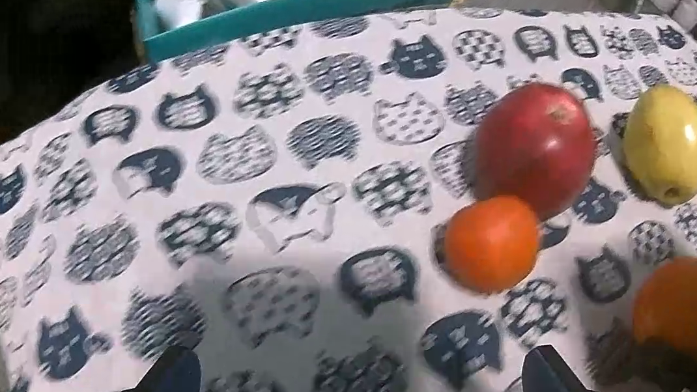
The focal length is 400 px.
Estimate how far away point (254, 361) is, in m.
0.16
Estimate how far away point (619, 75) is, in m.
0.27
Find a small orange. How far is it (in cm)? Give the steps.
Position in the image: (490, 238)
Edges: (491, 198), (491, 292)
Size in the image = 292 - 198 = 94 px
Real size: about 4.3 cm
Distance from the camera = focal length * real size / size in the image = 400 * 4.3 / 94 = 18.3 cm
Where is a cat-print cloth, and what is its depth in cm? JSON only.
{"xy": [251, 203], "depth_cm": 20.1}
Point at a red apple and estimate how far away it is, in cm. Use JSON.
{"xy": [537, 141], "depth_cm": 17.2}
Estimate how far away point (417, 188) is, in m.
0.22
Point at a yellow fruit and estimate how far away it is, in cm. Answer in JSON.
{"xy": [667, 141], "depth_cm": 18.8}
